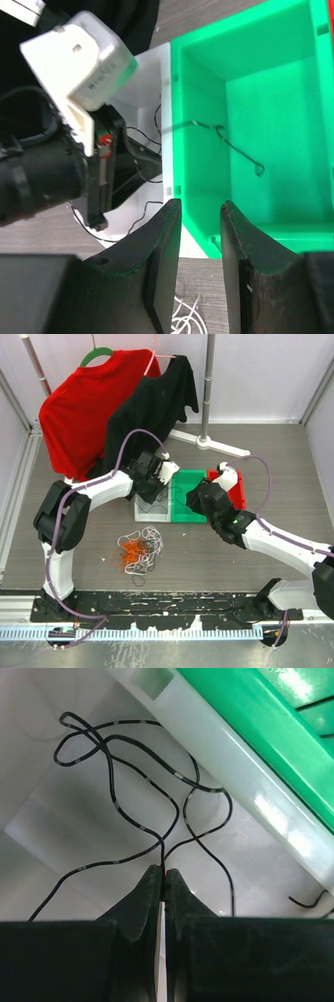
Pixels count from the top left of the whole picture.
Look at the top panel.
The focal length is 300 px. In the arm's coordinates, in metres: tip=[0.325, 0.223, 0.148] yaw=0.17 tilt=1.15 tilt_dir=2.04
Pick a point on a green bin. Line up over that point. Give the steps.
Green bin: at (248, 90)
Going straight down, the gripper lands at: (284, 215)
Gap right in the picture ≈ -0.027 m
Gap up in the picture ≈ 0.117 m
Picture right, in the arm's axes = (cos(yaw), sin(yaw)) = (cos(0.17), sin(0.17)) = (0.986, 0.169)
Picture up, in the arm's axes = (-sin(yaw), cos(yaw)) = (-0.169, 0.986)
Move = gap right * picture right + gap up * picture up = -0.027 * (0.986, 0.169) + 0.117 * (-0.169, 0.986) = (-0.046, 0.111) m
Goal = tip + move = (0.325, 0.223) + (-0.046, 0.111) = (0.279, 0.334) m
Length of the move = sqrt((-0.046)^2 + 0.111^2) = 0.120 m
Lined up before the move (within 0.02 m)? 0.120 >= 0.02, so no
